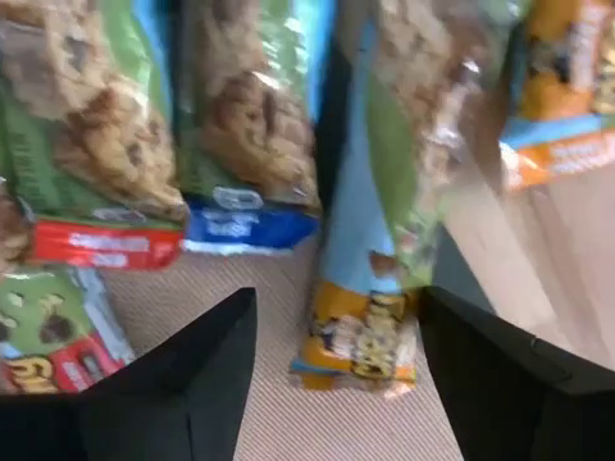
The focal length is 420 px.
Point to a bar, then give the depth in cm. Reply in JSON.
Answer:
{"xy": [364, 339], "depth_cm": 11.2}

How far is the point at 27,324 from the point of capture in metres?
0.099

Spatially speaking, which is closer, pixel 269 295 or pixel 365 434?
pixel 269 295

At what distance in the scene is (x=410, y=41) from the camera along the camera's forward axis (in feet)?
0.273

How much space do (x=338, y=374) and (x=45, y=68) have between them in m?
0.102

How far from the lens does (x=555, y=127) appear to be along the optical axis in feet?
0.320

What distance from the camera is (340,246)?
104mm

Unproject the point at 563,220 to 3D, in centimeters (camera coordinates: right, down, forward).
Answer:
(7.5, -0.3, 12.3)

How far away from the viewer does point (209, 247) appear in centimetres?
10.4

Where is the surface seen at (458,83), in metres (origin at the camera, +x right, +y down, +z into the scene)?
(0.031, -0.030, 0.085)

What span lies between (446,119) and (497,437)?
61mm

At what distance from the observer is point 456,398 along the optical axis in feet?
0.279

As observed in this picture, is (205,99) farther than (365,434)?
No

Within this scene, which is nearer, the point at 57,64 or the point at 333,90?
the point at 57,64

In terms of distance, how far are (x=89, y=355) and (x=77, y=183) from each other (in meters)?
0.049

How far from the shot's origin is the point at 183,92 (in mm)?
91

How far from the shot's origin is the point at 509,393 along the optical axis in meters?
0.068

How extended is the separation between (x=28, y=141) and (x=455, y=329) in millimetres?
96
